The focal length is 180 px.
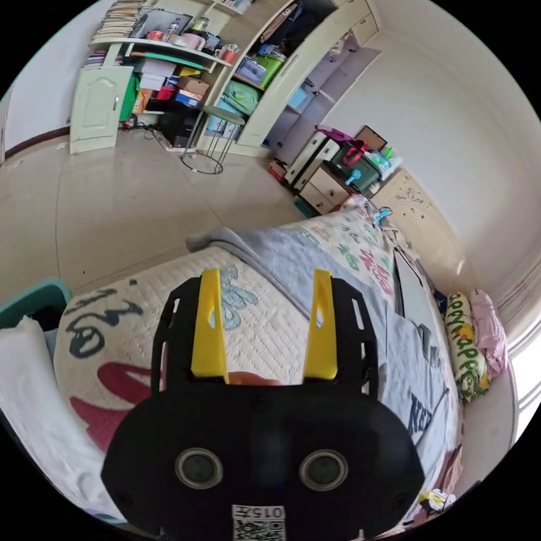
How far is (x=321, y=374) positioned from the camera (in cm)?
6.1

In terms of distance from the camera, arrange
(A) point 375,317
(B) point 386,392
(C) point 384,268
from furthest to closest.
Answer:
(C) point 384,268, (A) point 375,317, (B) point 386,392

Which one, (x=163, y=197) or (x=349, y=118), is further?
(x=349, y=118)

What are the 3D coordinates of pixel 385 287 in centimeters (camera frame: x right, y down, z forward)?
(45.9, 7.2, 61.5)

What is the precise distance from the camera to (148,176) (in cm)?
106.0

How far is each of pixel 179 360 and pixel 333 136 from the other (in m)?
2.400

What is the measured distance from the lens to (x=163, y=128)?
1286 mm

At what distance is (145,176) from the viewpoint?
1.038m

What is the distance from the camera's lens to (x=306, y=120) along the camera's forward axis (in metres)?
2.025

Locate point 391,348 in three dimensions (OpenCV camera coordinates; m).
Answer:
(0.330, 0.214, 0.386)

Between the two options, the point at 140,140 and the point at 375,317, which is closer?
the point at 375,317

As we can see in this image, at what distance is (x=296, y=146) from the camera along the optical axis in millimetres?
2279

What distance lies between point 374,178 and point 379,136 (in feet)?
2.209

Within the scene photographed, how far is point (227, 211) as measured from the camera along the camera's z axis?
1296 mm

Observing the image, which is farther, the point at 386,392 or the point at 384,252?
the point at 384,252

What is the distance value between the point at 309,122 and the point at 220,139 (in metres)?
1.386

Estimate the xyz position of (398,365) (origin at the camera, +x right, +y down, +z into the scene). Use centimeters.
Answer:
(34.6, 25.8, 36.1)

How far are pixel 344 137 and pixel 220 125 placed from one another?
1452 mm

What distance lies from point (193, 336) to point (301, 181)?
7.544ft

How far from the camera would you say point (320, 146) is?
178.1 cm

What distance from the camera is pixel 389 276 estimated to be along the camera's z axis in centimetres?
74.4

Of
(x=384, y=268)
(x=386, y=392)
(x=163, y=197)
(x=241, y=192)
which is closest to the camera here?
(x=386, y=392)

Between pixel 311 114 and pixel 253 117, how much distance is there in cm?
99.8
